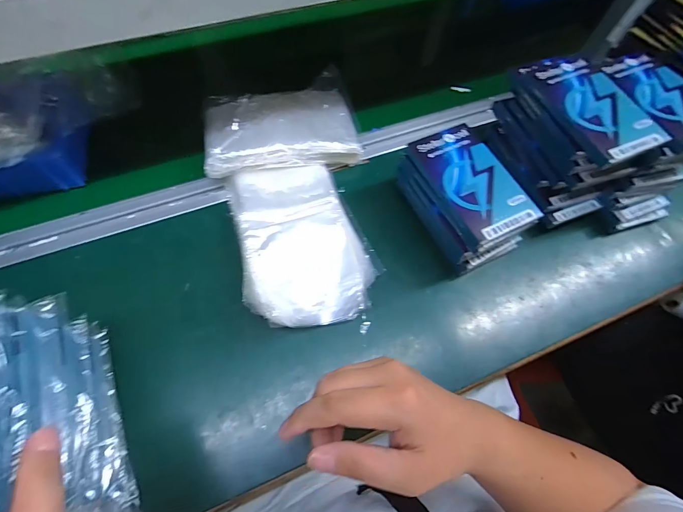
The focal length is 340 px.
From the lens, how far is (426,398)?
0.673ft

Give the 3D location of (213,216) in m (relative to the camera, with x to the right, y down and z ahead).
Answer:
(-0.149, -0.046, 0.394)

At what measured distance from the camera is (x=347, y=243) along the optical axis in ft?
1.229

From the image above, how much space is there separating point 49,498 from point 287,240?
253mm

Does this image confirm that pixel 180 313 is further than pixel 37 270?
No

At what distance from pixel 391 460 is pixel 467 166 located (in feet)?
0.934

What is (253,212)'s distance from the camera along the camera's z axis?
1.217 feet

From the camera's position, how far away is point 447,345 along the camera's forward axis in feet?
1.152

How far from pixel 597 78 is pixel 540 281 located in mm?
229

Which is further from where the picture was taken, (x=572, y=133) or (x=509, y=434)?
(x=572, y=133)

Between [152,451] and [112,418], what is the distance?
0.059m

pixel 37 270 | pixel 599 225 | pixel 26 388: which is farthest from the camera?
pixel 599 225

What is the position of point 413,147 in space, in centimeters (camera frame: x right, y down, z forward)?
(7.7, -11.7, 36.8)

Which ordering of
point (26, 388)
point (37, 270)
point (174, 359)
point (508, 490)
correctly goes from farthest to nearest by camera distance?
point (37, 270) → point (174, 359) → point (508, 490) → point (26, 388)

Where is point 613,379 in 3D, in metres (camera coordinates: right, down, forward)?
(0.424, 0.192, 0.534)

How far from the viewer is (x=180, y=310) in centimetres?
34.7

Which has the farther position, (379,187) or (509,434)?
(379,187)

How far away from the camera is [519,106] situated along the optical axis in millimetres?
407

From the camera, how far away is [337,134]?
426 millimetres

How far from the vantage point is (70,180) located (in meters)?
0.390

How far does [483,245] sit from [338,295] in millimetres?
151

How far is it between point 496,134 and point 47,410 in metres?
0.532

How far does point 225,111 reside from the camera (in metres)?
0.413
